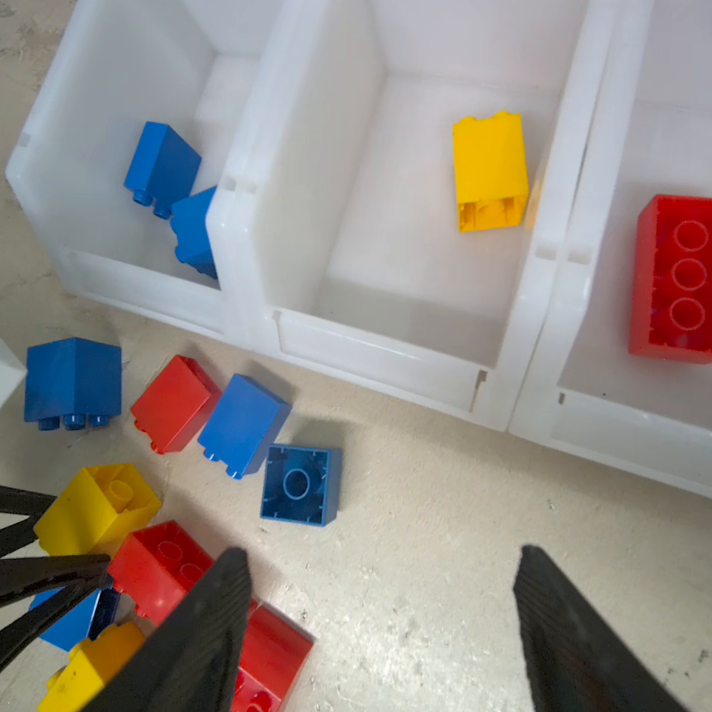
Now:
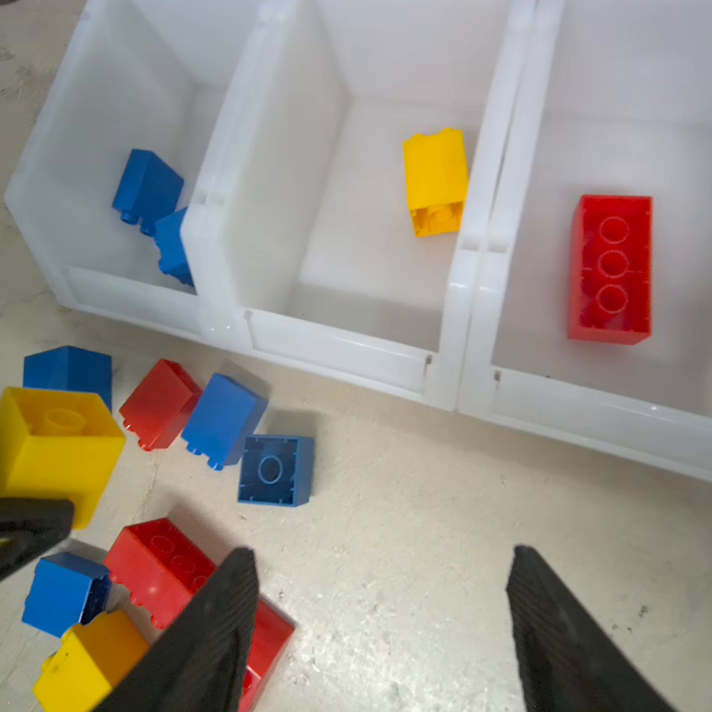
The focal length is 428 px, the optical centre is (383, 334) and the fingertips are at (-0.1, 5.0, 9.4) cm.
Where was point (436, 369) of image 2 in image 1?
[490, 387]
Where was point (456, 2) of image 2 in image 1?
out of view
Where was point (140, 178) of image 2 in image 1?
[154, 155]
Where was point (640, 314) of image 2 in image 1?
out of view
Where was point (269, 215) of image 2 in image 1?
[302, 204]
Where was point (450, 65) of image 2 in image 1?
[510, 40]
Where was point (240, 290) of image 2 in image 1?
[269, 287]
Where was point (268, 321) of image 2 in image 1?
[300, 323]
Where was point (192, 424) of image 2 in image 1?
[210, 428]
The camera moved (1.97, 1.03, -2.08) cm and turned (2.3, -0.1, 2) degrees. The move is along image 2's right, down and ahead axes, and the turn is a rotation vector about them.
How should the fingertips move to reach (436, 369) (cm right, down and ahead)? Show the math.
Same point in image 1: (490, 387)
Lens distortion: small
Corrected for the turn = (490, 387) rotated by (-2.3, 0.1, -2) degrees = (493, 401)
Shift in x = 493 - 436 = 57 px
Pixels from centre = 493 - 383 = 110 px
Depth = (focal length · move right - pixels from centre · move ahead) / shift = (428 · 1.97 - 110 · (-2.08)) / 57 = (843.16 - (-228.8)) / 57 = 1071.96 / 57 = 18.8 cm
Right of the camera ≈ 2.4 cm
Down from the camera ≈ 1.4 cm
Offset = (right, down, depth) - fingertips = (2.4, 1.4, 18.8) - (-0.1, 5.0, 9.4) = (2.5, -3.6, 9.4) cm
Between the fingers? no
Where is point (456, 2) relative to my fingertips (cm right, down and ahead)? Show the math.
Same point in image 1: out of view, so can't triangulate
Estimated depth ≈ 19.7 cm
Right of the camera ≈ 3.4 cm
Down from the camera ≈ -14.4 cm
Offset = (right, down, depth) - fingertips = (3.4, -14.4, 19.7) - (-0.1, 5.0, 9.4) = (3.5, -19.4, 10.3) cm
Between the fingers? no
